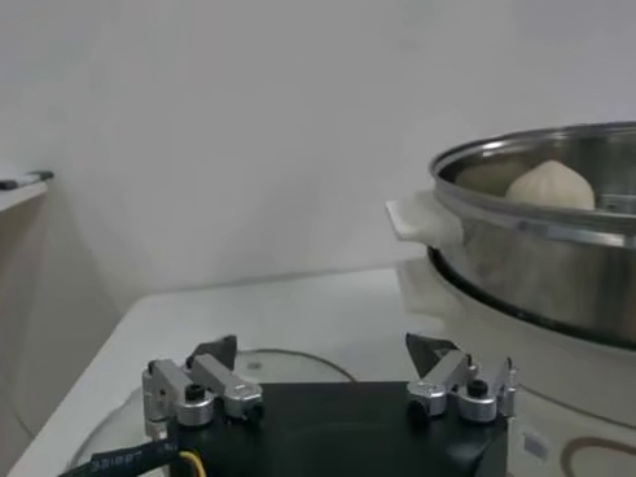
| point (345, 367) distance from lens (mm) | 470 |
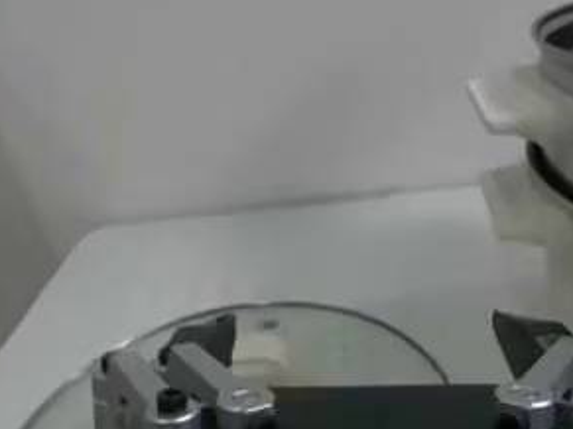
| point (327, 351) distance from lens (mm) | 474 |
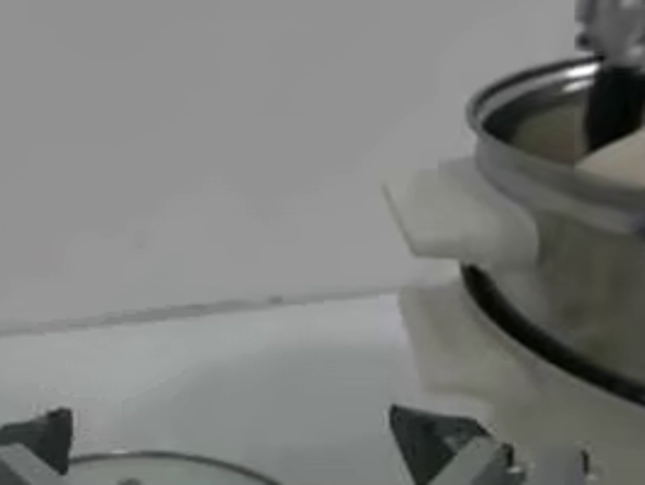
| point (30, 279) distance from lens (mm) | 663 |
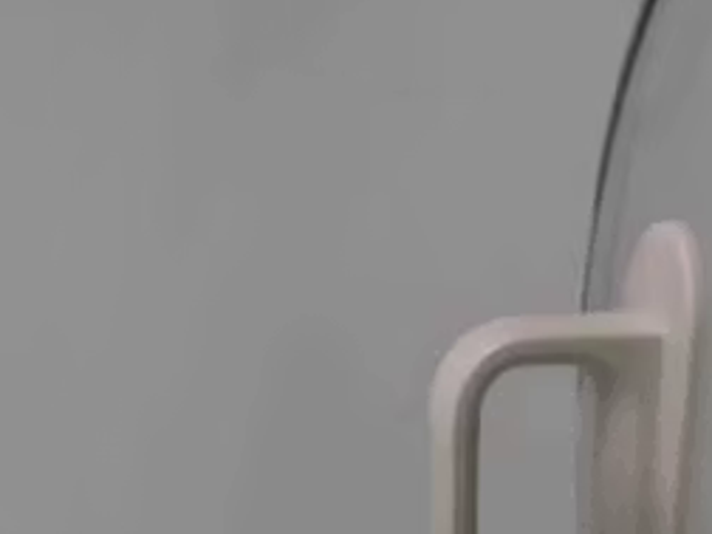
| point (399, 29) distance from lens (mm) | 481 |
